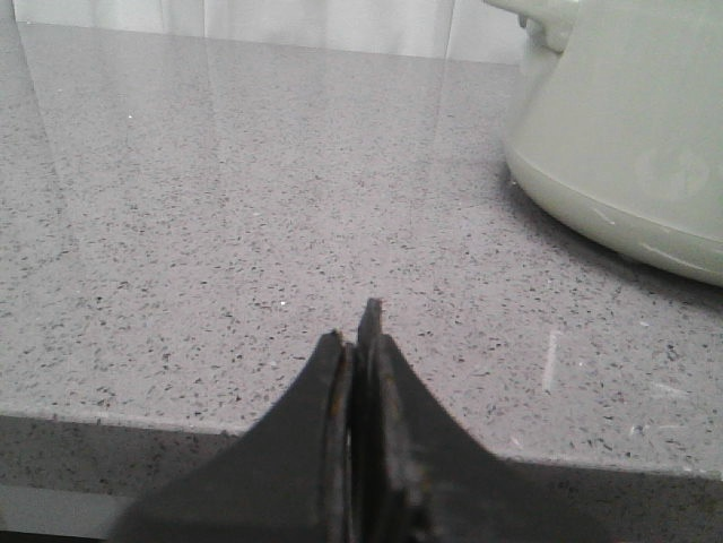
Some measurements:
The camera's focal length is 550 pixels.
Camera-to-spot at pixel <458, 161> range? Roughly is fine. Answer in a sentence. Measured from the camera, the spot at pixel <458, 161> is 41 cm away.
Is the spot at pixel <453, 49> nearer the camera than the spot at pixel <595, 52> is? Nope
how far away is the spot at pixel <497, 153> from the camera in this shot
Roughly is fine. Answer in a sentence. The spot at pixel <497, 153> appears at a camera distance of 43 cm.
